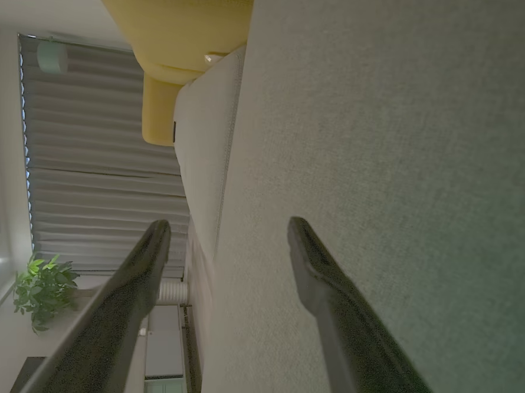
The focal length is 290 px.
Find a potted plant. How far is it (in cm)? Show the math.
Location: (44, 286)
Opposite edges: (43, 260), (49, 321)
Size in the image = sqrt((49 - 43)^2 + (321 - 260)^2) = 61 px
Actual size: about 69.5 cm
Distance = focal length * actual size / size in the image = 290 * 69.5 / 61 = 330.4 cm
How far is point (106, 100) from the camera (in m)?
3.434
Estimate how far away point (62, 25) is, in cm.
232.3
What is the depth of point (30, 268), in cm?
326.9
